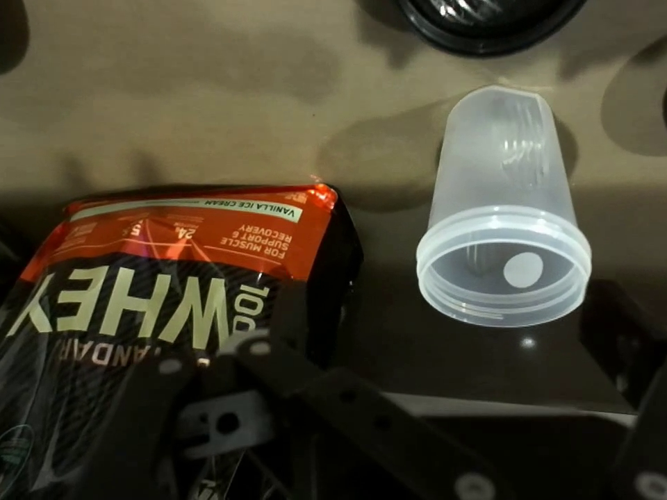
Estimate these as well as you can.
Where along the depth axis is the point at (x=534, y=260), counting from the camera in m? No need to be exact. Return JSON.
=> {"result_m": 0.30}
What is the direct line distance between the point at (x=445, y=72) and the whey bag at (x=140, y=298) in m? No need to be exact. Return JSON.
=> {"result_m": 0.28}
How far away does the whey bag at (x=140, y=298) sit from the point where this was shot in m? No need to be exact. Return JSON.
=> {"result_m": 0.40}
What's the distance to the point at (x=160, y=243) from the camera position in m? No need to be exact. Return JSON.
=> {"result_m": 0.41}
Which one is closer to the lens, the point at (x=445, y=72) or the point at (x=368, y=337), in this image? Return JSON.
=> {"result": "point at (x=445, y=72)"}
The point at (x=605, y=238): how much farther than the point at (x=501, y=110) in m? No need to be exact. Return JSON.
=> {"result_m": 0.11}
